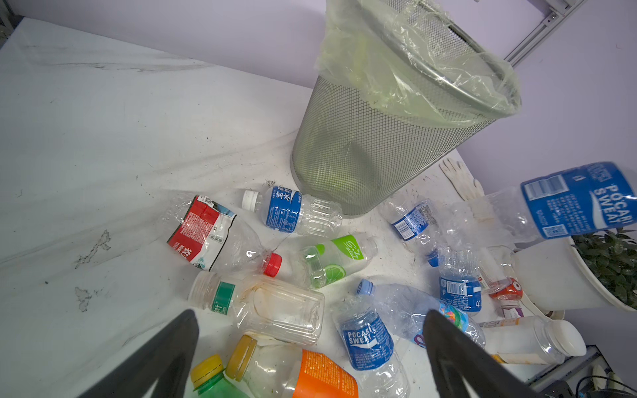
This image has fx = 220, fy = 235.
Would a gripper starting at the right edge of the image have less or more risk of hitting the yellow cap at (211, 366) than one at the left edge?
Less
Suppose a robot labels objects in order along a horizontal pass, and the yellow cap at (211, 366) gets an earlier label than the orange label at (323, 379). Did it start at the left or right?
Left
